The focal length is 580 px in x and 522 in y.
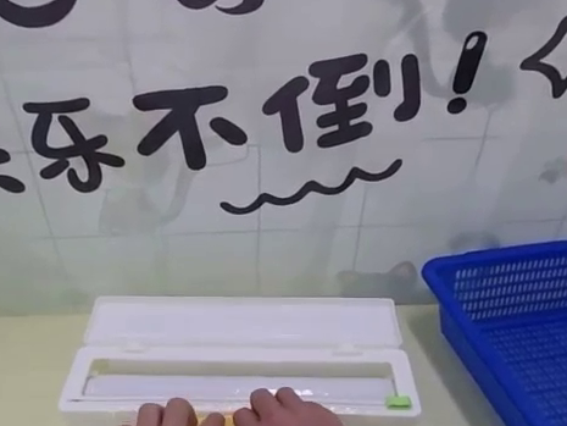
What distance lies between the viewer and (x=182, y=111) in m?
0.587

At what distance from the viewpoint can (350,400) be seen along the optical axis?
550 mm

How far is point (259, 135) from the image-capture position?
611 mm

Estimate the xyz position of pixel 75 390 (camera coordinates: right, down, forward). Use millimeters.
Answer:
(-204, 191, 541)

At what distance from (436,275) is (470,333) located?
0.319 feet

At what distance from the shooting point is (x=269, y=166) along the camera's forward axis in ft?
2.082

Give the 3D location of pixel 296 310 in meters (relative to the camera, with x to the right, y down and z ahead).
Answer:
(0.014, 0.118, 0.626)

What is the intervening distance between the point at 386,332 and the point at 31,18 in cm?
46.9

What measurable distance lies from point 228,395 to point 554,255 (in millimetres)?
434

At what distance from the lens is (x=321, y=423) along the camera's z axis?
0.439 meters

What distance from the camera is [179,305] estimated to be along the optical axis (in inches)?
24.48

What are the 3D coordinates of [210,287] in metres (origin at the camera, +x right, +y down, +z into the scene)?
(-0.092, 0.104, 0.726)

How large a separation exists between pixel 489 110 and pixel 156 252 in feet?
1.313

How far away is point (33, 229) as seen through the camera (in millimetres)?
654

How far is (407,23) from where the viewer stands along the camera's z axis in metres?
0.569

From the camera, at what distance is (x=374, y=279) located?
75.7cm

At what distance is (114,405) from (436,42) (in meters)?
0.484
